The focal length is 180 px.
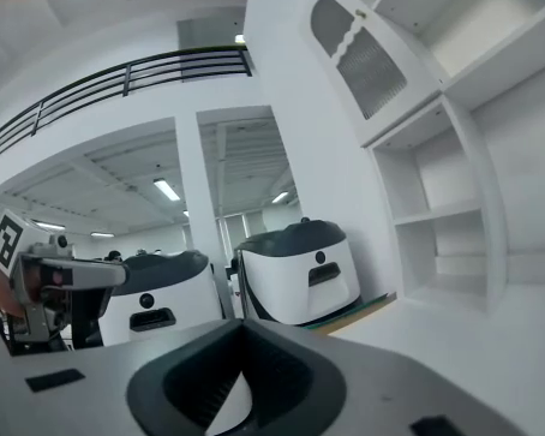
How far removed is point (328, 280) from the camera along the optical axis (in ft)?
2.58

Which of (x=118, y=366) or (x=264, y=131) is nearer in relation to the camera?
(x=118, y=366)

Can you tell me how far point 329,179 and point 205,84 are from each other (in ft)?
5.39

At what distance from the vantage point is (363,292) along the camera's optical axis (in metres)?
1.02

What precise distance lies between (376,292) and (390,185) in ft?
2.15

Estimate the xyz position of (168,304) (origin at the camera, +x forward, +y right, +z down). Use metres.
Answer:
(0.529, -0.360, 0.308)

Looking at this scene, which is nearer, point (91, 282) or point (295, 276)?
point (91, 282)

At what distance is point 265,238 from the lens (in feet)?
2.72

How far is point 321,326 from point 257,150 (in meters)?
3.10

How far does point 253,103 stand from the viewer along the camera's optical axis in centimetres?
172.6

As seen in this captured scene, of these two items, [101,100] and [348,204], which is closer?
[348,204]

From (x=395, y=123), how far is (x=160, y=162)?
9.587ft

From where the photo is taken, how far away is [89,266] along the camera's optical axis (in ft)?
0.43

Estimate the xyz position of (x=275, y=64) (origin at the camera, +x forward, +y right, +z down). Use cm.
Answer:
(143.9, 8.0, -144.3)

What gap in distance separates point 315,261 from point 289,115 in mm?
1284

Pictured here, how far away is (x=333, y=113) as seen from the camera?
1002 millimetres

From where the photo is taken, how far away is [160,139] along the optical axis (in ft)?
6.44

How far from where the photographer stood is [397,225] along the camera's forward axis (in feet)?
1.75

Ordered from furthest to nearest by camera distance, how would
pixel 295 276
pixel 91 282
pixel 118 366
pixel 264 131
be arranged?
pixel 264 131 > pixel 295 276 > pixel 91 282 > pixel 118 366

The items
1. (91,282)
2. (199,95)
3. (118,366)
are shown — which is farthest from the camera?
(199,95)

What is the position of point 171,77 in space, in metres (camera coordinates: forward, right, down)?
(1.739, -1.196, -1.813)

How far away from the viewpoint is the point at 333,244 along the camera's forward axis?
0.82 meters

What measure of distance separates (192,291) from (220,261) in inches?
31.32
